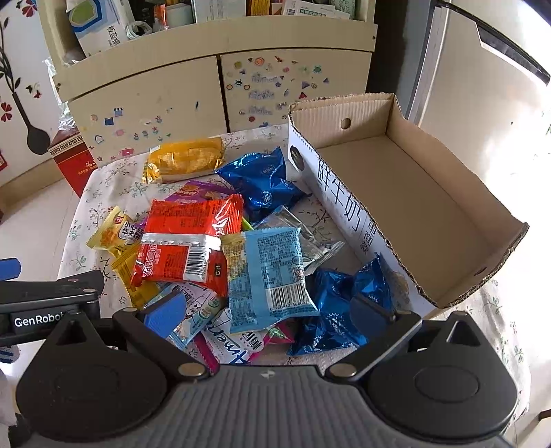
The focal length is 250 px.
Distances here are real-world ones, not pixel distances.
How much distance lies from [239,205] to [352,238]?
124mm

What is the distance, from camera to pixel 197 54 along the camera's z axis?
1.007 feet

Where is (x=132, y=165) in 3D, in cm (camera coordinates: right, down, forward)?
(-24.3, -12.5, 40.2)

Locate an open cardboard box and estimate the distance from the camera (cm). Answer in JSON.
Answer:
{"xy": [413, 193], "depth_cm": 31.3}

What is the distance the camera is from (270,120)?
43.7cm

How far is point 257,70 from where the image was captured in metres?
0.353

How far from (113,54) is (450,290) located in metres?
0.548

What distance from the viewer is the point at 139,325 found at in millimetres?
75

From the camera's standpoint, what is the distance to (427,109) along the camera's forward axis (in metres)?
0.354

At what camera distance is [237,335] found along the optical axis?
7.82 inches

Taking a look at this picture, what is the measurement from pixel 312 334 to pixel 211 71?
386 millimetres

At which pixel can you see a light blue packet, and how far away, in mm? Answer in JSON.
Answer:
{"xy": [270, 276], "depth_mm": 197}

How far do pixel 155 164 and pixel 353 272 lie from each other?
0.296 meters

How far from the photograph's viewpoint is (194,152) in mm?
340

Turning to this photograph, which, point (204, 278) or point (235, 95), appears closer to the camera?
point (204, 278)

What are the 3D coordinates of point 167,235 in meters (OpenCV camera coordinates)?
(-0.094, 0.001, 0.227)

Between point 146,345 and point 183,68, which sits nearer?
point 146,345

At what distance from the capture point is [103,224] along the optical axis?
291 millimetres

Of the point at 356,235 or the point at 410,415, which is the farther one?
the point at 356,235
